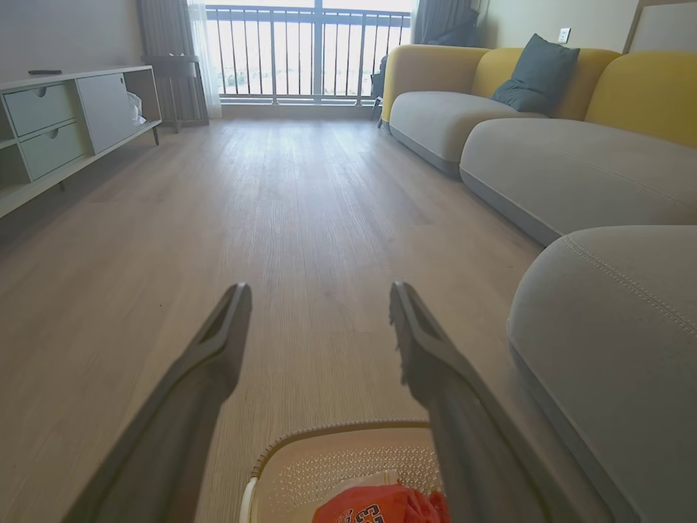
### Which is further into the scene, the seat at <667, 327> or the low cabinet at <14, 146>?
The low cabinet, I'd say.

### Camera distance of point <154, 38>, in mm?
The camera is 2618 mm from point <154, 38>.

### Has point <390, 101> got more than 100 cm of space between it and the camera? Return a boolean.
true

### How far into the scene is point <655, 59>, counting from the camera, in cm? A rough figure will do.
Looks like 131 cm.

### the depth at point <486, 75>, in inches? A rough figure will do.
I'd estimate 88 in.

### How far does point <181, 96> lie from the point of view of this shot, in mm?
Approximately 2637 mm.

